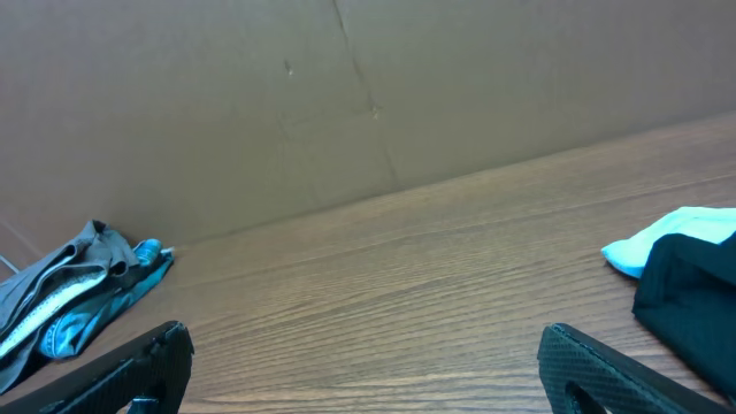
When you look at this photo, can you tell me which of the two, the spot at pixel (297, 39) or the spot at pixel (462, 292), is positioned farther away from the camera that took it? spot at pixel (297, 39)
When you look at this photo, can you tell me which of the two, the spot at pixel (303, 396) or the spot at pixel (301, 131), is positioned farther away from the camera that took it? spot at pixel (301, 131)
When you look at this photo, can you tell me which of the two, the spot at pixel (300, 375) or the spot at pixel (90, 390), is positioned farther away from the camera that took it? spot at pixel (300, 375)
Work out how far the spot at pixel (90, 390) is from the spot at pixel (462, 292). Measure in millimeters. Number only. 354
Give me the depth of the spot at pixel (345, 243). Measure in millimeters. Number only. 552
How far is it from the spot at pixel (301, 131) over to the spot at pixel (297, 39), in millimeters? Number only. 143
